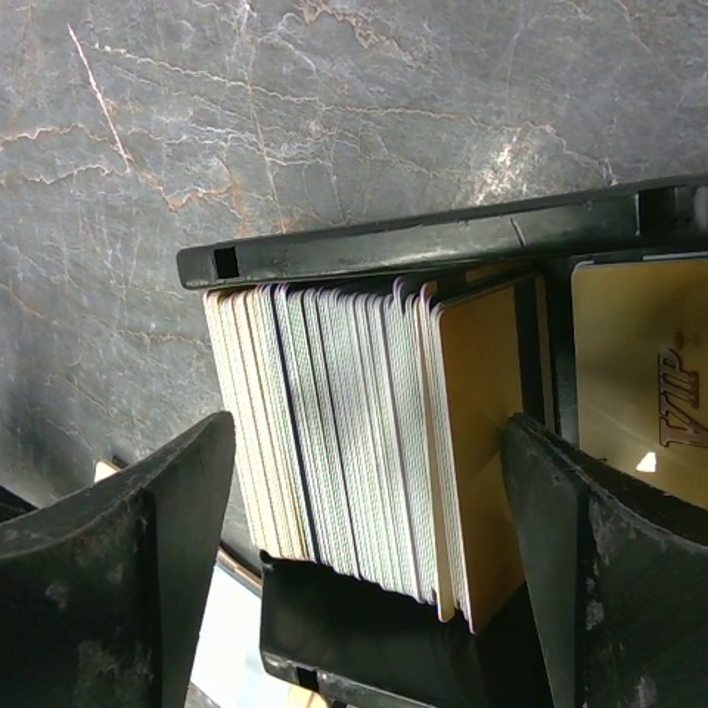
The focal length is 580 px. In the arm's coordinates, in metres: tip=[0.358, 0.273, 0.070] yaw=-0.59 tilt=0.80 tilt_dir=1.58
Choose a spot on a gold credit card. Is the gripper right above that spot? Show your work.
Gold credit card: pixel (689, 342)
Spot straight below the gripper: (370, 421)
Error right in the picture ≈ 0.071 m
Error up in the picture ≈ 0.020 m
Picture right, in the arm's axes = (cos(yaw), sin(yaw)) = (cos(-0.59), sin(-0.59)) = (0.831, -0.556)
Picture up, in the arm's axes = (-sin(yaw), cos(yaw)) = (0.556, 0.831)
Move = error right × picture right + error up × picture up = 0.071 × (0.831, -0.556) + 0.020 × (0.556, 0.831) = (0.070, -0.023) m
Target = tip + move = (0.358, 0.273) + (0.070, -0.023) = (0.428, 0.250) m
Length of the move = √(0.070² + (-0.023)²) = 0.074 m
Lined up (within 0.02 m)? 0.074 ≥ 0.02, so no
